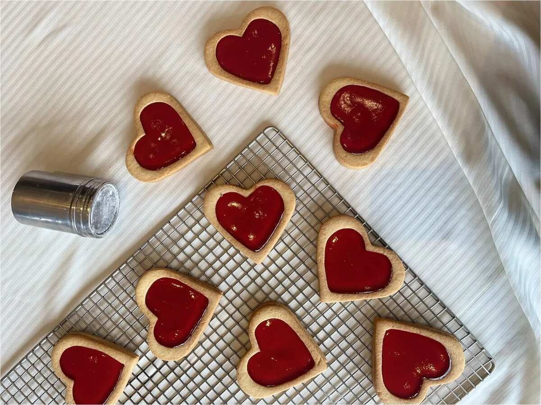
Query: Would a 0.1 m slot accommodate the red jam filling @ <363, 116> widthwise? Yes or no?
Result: yes
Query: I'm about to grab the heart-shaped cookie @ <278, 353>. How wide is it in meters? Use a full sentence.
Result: The width of the heart-shaped cookie @ <278, 353> is 0.077 m.
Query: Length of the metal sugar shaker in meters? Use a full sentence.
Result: The physical length of the metal sugar shaker comes to roughly 0.089 m.
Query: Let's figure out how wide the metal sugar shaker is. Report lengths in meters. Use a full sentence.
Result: The estimated width of the metal sugar shaker is 0.047 m.
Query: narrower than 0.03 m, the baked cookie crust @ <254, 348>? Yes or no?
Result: no
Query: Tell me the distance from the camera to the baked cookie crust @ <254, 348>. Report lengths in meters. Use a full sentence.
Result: Seen from the camera, the baked cookie crust @ <254, 348> lies at a depth of 0.477 m.
